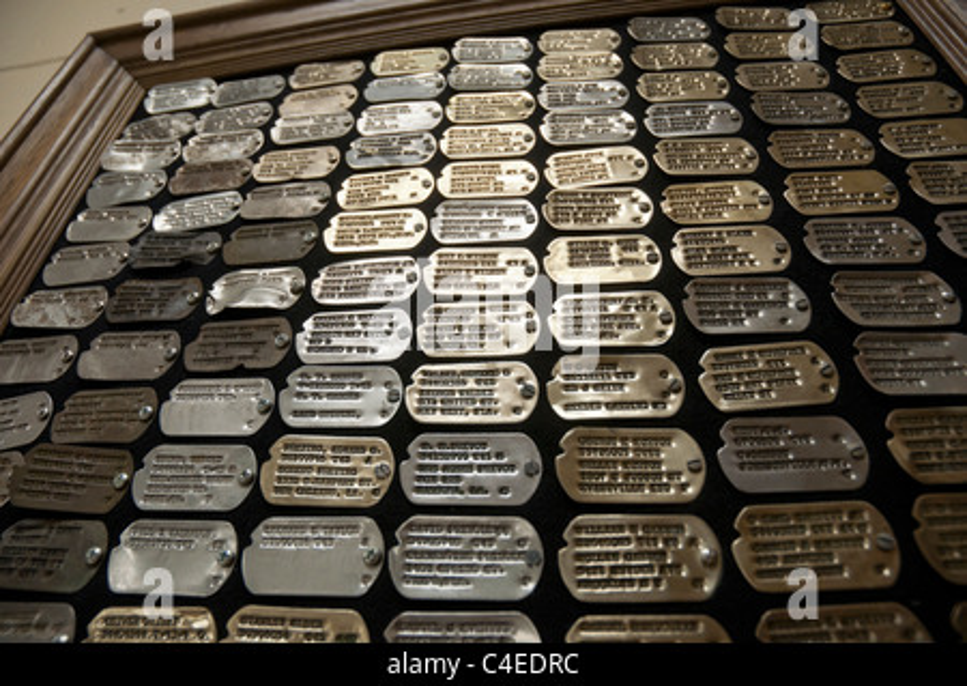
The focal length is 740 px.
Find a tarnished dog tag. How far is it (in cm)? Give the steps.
Pixel: (817, 545)
Edges: (733, 542), (899, 549)
Apparent span = √((899 − 733)² + (549 − 542)²) = 166 px
Real span ≈ 5.0 cm
Distance from the camera = focal length × real span / apparent span = 740 × 5.0 / 166 = 22.3 cm
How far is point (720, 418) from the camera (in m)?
0.249
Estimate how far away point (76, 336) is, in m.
0.305
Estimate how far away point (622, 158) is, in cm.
31.4
